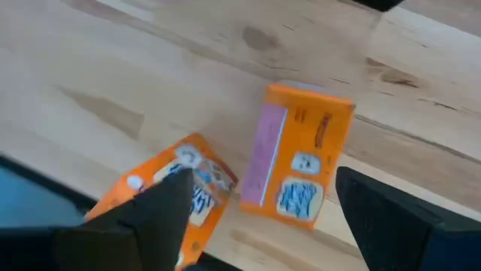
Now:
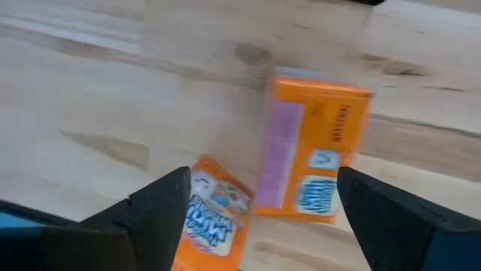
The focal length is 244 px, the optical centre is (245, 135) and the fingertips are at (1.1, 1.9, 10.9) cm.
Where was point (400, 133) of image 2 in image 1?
[390, 142]
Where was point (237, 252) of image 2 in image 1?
[209, 228]
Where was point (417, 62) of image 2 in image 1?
[416, 73]
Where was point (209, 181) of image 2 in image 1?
[195, 156]
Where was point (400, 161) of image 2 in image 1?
[386, 169]
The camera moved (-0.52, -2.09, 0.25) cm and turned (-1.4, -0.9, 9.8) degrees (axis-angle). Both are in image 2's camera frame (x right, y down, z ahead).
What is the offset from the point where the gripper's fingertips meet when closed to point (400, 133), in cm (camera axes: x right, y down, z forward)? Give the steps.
Same point in image 1: (390, 142)
Lens distortion: small
Corrected for the turn = (390, 142) rotated by (1.4, 0.9, -9.8) degrees = (394, 111)
Disparity in y = 111 − 133 = -22 px
Pixels from centre = 111 − 135 = -24 px
Depth = (focal length × move down − pixels from centre × move ahead) ÷ disparity = (244 × (-2.09) − (-24) × 0.25) ÷ (-22) = (-509.96 − (-6)) ÷ (-22) = -503.96 ÷ (-22) = 22.9 cm
Right of the camera ≈ 14.7 cm
Down from the camera ≈ -0.2 cm
Offset = (right, down, depth) − fingertips = (14.7, -0.2, 22.9) − (1.1, 1.9, 10.9) = (13.6, -2.1, 12.0) cm
Would the fingertips close on that exact spot? no
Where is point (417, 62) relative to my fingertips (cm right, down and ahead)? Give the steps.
Same point in image 1: (416, 73)
Lens distortion: small
Corrected for the turn = (416, 73) rotated by (1.4, 0.9, -9.8) degrees = (409, 37)
Disparity in y = 37 − 62 = -25 px
Pixels from centre = 37 − 135 = -98 px
Depth = (focal length × move down − pixels from centre × move ahead) ÷ disparity = (244 × (-2.09) − (-98) × 0.25) ÷ (-25) = (-509.96 − (-24.5)) ÷ (-25) = -485.46 ÷ (-25) = 19.4 cm
Right of the camera ≈ 13.8 cm
Down from the camera ≈ -5.9 cm
Offset = (right, down, depth) − fingertips = (13.8, -5.9, 19.4) − (1.1, 1.9, 10.9) = (12.7, -7.8, 8.5) cm
Would the fingertips close on that exact spot? no
